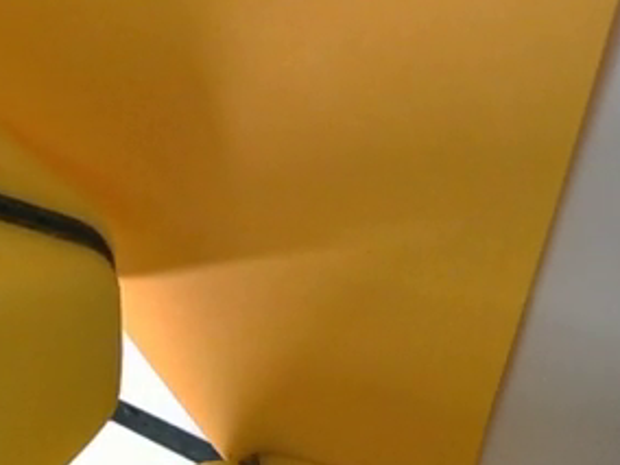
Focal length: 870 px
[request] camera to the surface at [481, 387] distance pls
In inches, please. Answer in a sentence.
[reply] The surface at [481, 387] is at a depth of 2.9 in.
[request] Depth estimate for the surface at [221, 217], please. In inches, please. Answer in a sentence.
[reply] The camera sees the surface at [221, 217] at a depth of 3.2 in.
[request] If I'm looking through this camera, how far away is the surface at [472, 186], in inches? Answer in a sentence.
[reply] The camera sees the surface at [472, 186] at a depth of 2.6 in.
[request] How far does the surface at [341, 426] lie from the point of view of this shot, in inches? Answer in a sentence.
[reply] The z-distance from the camera to the surface at [341, 426] is 3.3 in.
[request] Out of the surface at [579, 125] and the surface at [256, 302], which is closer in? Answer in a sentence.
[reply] Between the surface at [256, 302] and the surface at [579, 125], the nearer to the camera turns out to be the surface at [579, 125].
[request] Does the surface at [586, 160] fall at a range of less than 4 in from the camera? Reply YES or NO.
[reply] YES
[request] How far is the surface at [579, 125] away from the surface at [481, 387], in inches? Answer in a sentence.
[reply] The real-world distance between the surface at [579, 125] and the surface at [481, 387] is approximately 1.0 in.
